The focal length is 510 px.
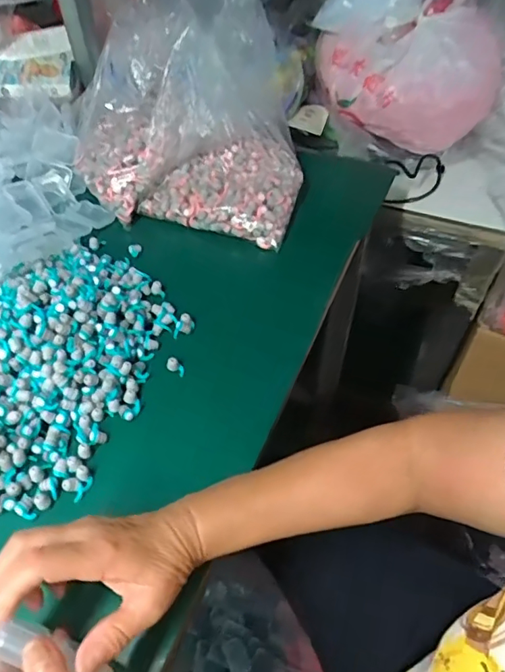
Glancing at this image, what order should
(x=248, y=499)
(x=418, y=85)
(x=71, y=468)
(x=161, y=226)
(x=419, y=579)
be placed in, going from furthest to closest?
(x=418, y=85)
(x=161, y=226)
(x=419, y=579)
(x=71, y=468)
(x=248, y=499)

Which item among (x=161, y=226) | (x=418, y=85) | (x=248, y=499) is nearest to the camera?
(x=248, y=499)

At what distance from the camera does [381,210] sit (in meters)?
0.77

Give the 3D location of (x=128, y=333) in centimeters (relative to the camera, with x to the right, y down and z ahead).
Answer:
(-12.1, -0.2, 49.4)

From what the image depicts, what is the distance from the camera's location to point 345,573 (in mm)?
567

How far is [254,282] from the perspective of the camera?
0.71 m

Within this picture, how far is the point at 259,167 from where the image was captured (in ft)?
2.10

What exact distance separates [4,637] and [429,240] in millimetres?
724

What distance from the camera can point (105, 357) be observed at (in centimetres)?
46.9

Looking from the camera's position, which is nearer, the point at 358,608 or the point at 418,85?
the point at 358,608

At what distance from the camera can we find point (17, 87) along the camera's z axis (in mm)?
737

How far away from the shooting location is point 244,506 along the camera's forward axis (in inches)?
14.38

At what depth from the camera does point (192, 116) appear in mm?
605

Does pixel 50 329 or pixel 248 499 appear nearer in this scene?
pixel 248 499

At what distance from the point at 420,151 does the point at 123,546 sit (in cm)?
70.7

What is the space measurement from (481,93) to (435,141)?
107 mm

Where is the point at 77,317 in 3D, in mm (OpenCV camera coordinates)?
(-162, -17, 468)

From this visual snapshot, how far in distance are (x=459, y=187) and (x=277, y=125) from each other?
1.082ft

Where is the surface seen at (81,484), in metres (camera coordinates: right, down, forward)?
(-0.142, 0.123, 0.415)

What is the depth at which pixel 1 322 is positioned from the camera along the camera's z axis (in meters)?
0.45

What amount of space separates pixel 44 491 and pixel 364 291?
65.8 cm

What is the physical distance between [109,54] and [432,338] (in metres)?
0.72

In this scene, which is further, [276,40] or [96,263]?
[276,40]
